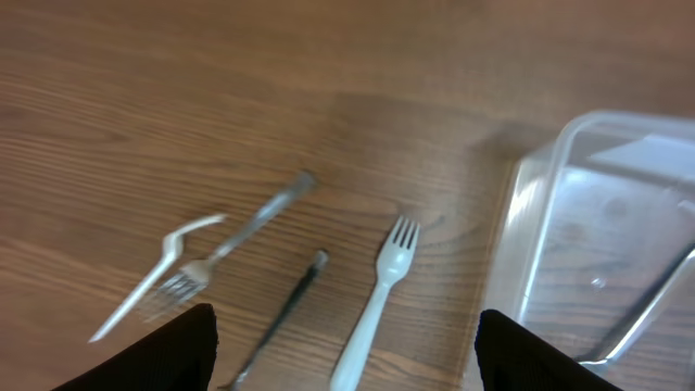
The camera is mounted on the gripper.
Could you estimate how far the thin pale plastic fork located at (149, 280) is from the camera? 0.314 m.
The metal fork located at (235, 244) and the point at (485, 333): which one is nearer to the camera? The point at (485, 333).
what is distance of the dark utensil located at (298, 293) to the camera 0.301 m.
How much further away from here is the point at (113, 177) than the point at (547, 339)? 0.042 m.
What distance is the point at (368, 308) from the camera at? 0.293 m.
